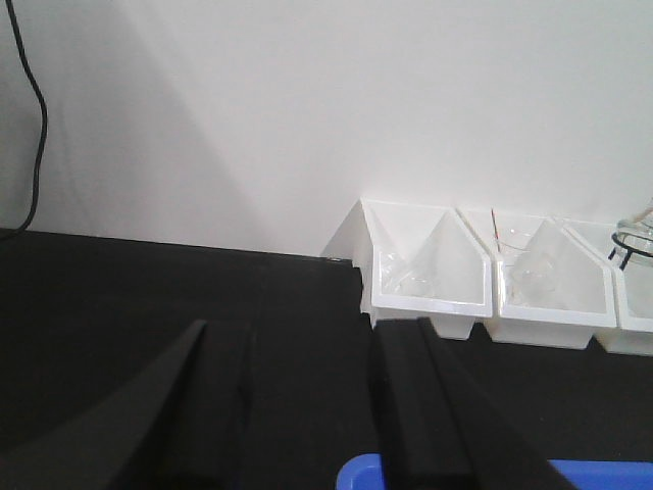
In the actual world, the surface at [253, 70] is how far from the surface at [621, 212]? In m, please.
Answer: Straight-line distance, the surface at [253, 70] to the surface at [621, 212]: 0.643 meters.
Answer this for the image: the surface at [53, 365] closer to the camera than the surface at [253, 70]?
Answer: Yep.
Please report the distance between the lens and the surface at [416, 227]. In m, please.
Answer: In camera coordinates, the surface at [416, 227] has a depth of 0.816 meters.
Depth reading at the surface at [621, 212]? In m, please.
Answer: The distance from the camera to the surface at [621, 212] comes out to 0.844 meters.
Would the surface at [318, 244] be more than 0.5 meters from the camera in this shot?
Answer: Yep.
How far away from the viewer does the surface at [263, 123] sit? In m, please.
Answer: From the lens, the surface at [263, 123] is about 0.758 meters away.
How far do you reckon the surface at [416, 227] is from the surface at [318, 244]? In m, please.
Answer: The Euclidean distance from the surface at [416, 227] to the surface at [318, 244] measures 0.163 meters.
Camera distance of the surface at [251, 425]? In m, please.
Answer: The picture puts the surface at [251, 425] at a depth of 0.500 meters.
